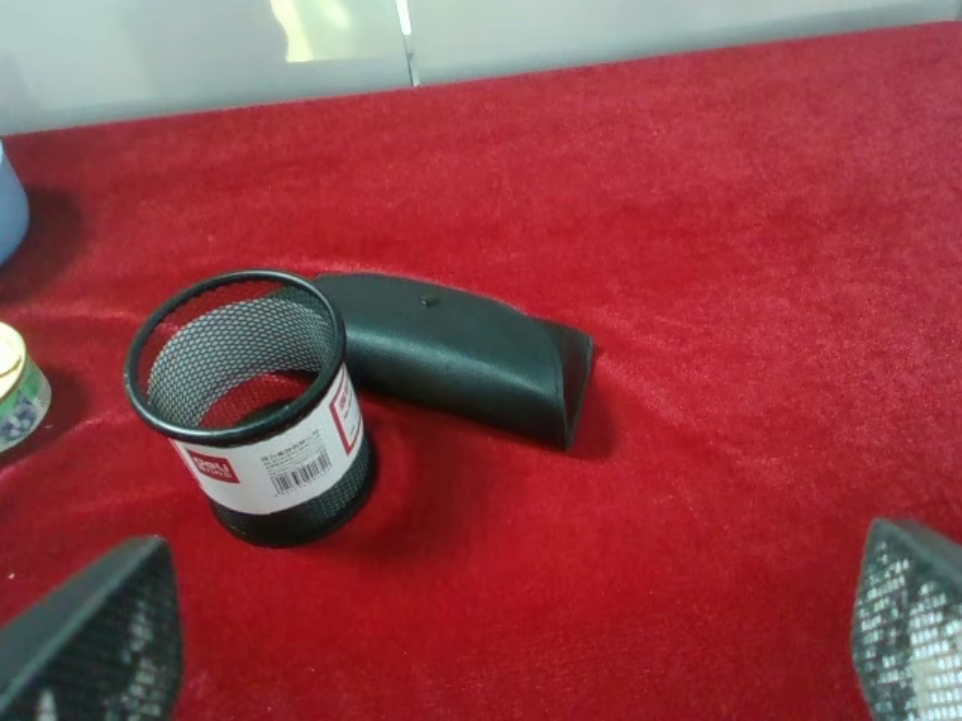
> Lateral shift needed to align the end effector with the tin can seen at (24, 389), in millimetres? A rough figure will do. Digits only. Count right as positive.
-221
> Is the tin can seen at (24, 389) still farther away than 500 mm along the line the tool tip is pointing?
No.
